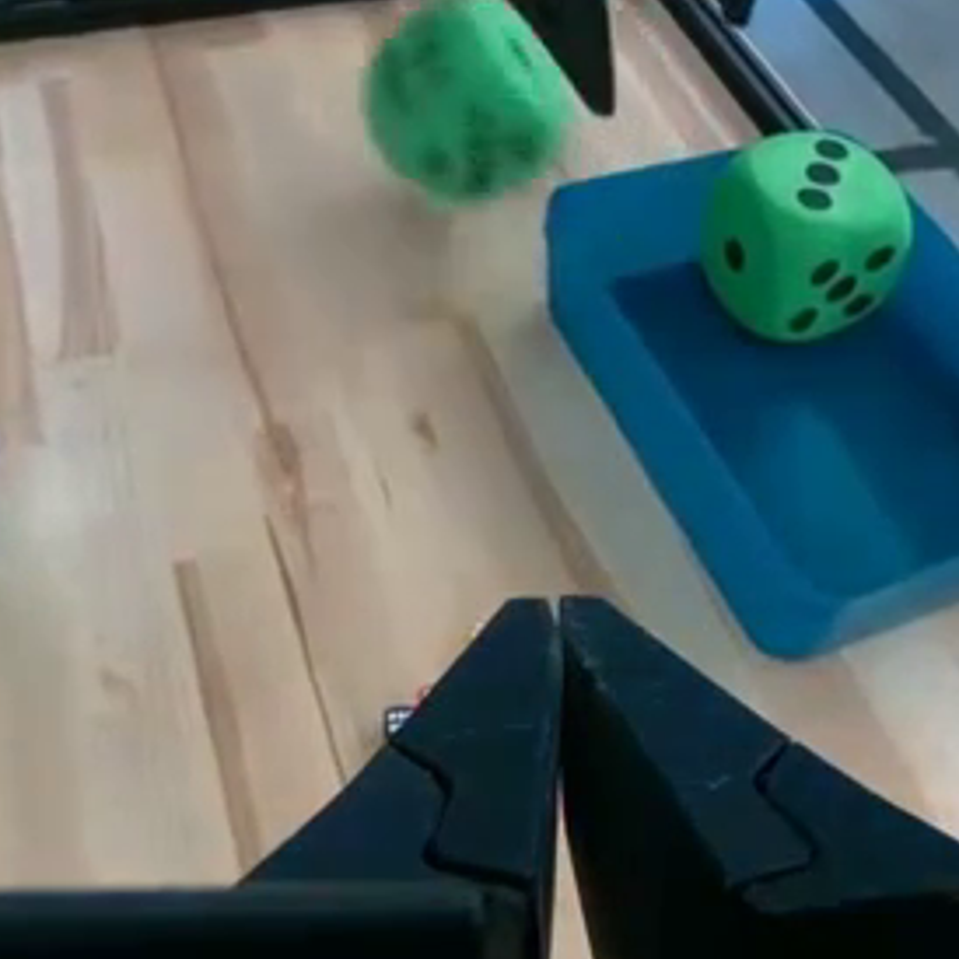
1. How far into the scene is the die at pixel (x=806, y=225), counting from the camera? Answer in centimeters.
54.3 centimeters
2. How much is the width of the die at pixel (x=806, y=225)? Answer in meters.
0.101 meters
